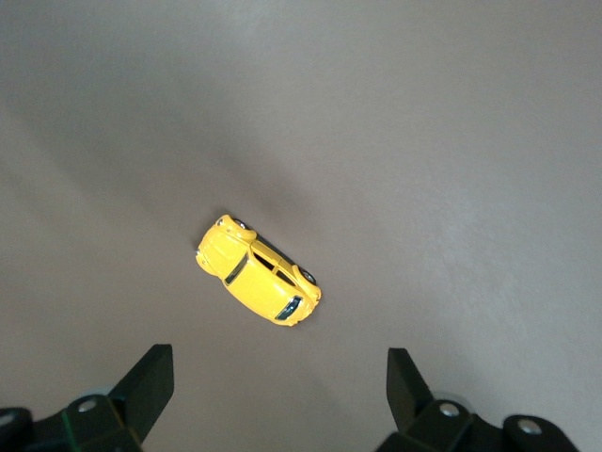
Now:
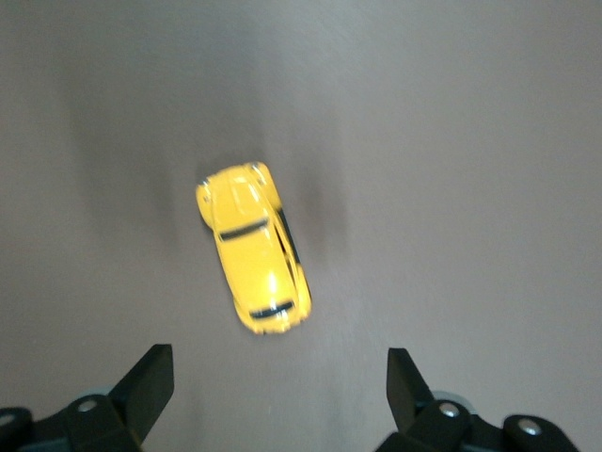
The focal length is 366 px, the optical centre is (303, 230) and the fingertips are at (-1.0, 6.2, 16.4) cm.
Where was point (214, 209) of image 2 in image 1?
[212, 265]
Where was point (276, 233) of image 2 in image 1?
[257, 258]
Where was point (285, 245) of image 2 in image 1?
[270, 261]
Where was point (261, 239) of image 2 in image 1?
[250, 269]
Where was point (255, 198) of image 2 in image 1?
[233, 242]
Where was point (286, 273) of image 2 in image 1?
[280, 282]
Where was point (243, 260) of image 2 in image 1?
[245, 288]
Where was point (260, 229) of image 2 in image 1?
[246, 262]
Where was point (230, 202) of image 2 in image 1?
[219, 256]
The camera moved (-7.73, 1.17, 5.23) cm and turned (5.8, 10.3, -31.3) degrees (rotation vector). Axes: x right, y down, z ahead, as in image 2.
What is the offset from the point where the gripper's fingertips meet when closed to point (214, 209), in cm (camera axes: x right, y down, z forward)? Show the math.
In image 1: (212, 265)
Lens distortion: small
Corrected for the turn = (212, 265) rotated by (-5.8, -10.3, 31.3) degrees = (124, 229)
Parallax in x = 124 - 214 = -90 px
Pixels from centre = 124 - 303 = -179 px
Depth = (focal length * move right - pixels from centre * move ahead) / parallax = (366 * (-7.73) - (-179) * 5.23) / (-90) = (-2829.18 - (-936.17)) / (-90) = -1893.01 / (-90) = 21.0 cm
Right of the camera = (x - centre x) * depth / focal length = (214 - 303) * 21.0 / 366 = -5.1 cm
Down from the camera = (y - centre y) * depth / focal length = (209 - 230) * 21.0 / 366 = -1.2 cm
Offset = (right, down, depth) - fingertips = (-5.1, -1.2, 21.0) - (-1.0, 6.2, 16.4) = (-4.1, -7.4, 4.6) cm
Would the fingertips close on that exact spot? no
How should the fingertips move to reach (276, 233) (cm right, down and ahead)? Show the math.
In image 1: (257, 258)
Lens distortion: small
Corrected for the turn = (257, 258) rotated by (-5.8, -10.3, 31.3) degrees = (172, 248)
Parallax in x = 172 - 276 = -104 px
Pixels from centre = 172 - 303 = -131 px
Depth = (focal length * move right - pixels from centre * move ahead) / parallax = (366 * (-7.73) - (-131) * 5.23) / (-104) = (-2829.18 - (-685.13)) / (-104) = -2144.05 / (-104) = 20.6 cm
Right of the camera = (x - centre x) * depth / focal length = (276 - 303) * 20.6 / 366 = -1.5 cm
Down from the camera = (y - centre y) * depth / focal length = (233 - 230) * 20.6 / 366 = 0.2 cm
Offset = (right, down, depth) - fingertips = (-1.5, 0.2, 20.6) - (-1.0, 6.2, 16.4) = (-0.5, -6.0, 4.2) cm
Would the fingertips close on that exact spot? no
